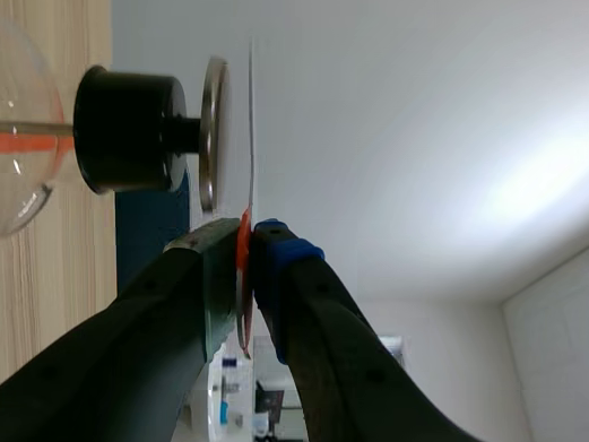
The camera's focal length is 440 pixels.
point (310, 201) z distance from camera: 178.7 cm
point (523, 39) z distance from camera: 111.6 cm
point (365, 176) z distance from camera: 164.2 cm
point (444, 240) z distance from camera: 208.5 cm
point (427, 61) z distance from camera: 117.9 cm
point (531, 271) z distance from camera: 240.4 cm
